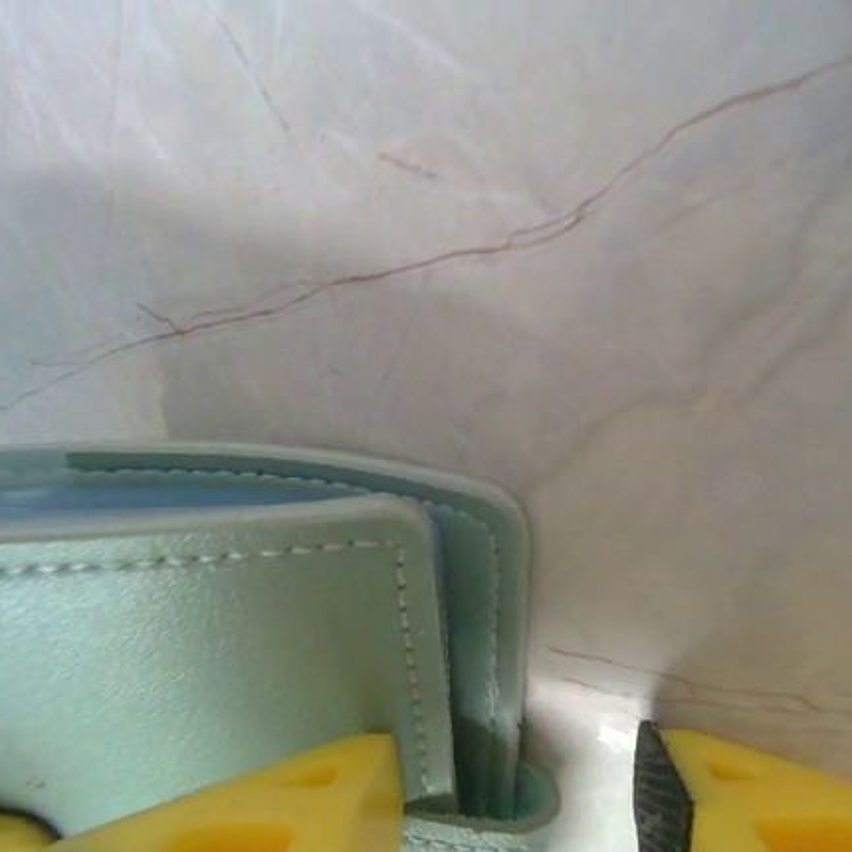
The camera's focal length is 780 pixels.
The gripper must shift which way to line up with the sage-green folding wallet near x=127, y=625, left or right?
Left.
